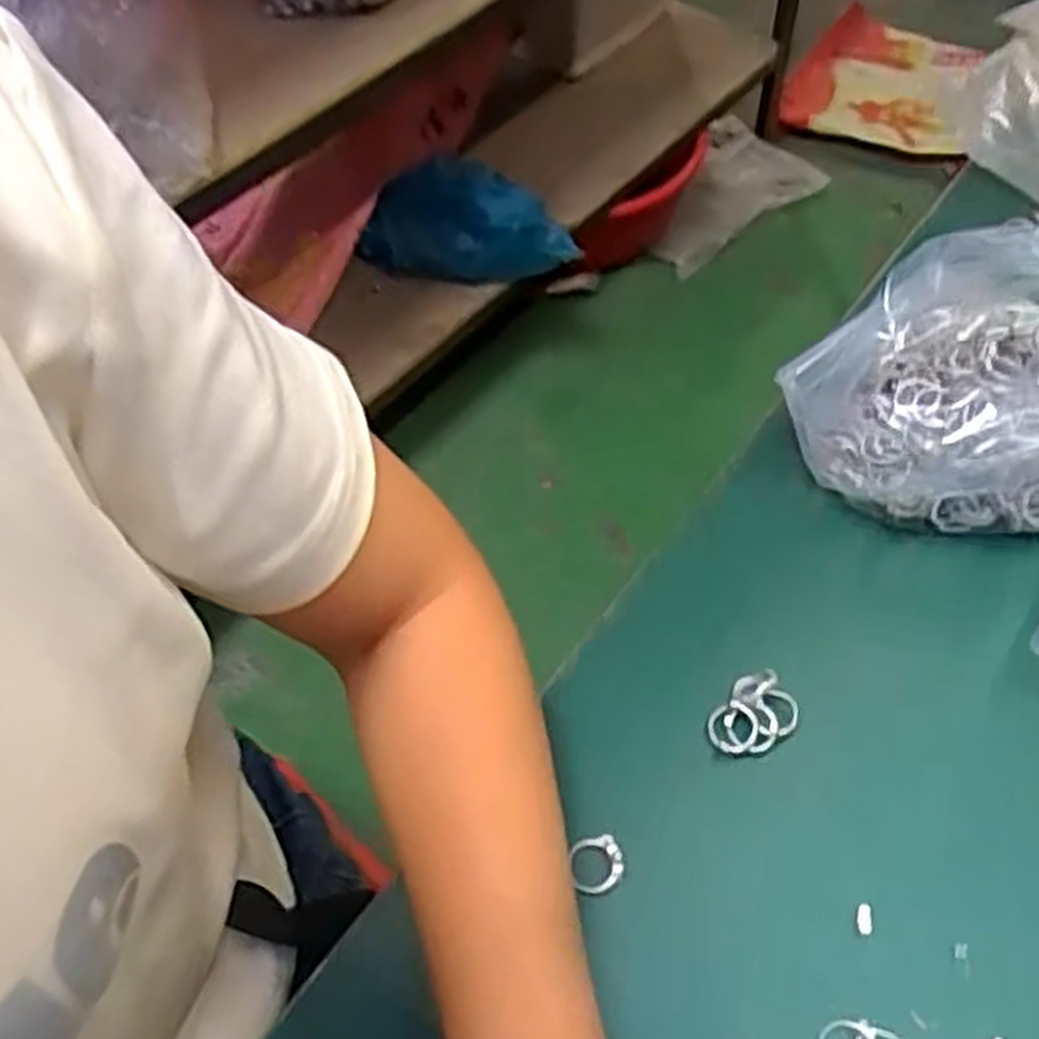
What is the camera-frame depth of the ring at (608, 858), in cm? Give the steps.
Opposite edges: (598, 835), (597, 896)
Actual span parallel to the image plane: about 2.4 cm
Span in pixels = sqrt((598 - 597)^2 + (896 - 835)^2) = 61 px
Focal length: about 970 px
Depth = focal length * actual span / span in pixels = 970 * 2.4 / 61 = 38.2 cm
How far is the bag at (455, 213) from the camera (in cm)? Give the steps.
Opposite edges: (364, 227), (580, 257)
Actual span parallel to the image plane: about 28.2 cm
Span in pixels = sqrt((580 - 364)^2 + (257 - 227)^2) = 218 px
Depth = focal length * actual span / span in pixels = 970 * 28.2 / 218 = 125.5 cm
